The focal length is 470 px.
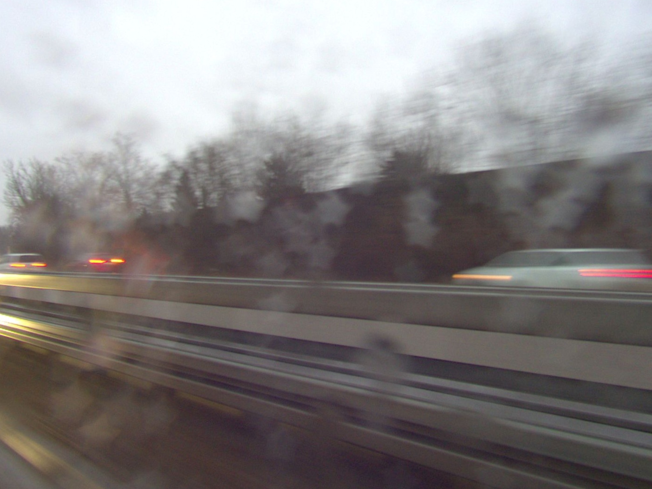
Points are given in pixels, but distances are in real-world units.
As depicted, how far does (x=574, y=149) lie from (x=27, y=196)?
194ft

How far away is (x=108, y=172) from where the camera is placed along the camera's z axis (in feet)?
140

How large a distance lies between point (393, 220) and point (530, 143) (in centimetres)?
723

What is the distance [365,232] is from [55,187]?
170 ft

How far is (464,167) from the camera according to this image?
23257mm

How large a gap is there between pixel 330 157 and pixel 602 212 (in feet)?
44.7

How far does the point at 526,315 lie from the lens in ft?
7.15

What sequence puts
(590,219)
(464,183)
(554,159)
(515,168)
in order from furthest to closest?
(464,183) → (515,168) → (590,219) → (554,159)

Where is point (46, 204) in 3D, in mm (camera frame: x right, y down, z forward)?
(-35776, -5011, 57814)

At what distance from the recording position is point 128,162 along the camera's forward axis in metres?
43.9

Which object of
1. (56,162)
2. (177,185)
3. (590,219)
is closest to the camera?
(590,219)

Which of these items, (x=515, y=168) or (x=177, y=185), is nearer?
(x=515, y=168)

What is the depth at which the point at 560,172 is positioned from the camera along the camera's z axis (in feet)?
71.1

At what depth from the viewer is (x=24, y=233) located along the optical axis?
6553 centimetres

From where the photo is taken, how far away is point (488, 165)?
20.5m

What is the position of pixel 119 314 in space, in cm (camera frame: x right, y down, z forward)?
(-507, 166, 1114)

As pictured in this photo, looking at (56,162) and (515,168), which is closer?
(515,168)

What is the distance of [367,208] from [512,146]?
708 centimetres

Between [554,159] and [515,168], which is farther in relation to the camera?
[515,168]

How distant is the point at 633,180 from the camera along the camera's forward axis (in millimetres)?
20210

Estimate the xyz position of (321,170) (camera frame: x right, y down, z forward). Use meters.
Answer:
(-0.29, -4.00, 26.05)

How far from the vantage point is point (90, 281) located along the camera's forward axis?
477 centimetres

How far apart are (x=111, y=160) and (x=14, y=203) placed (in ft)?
113
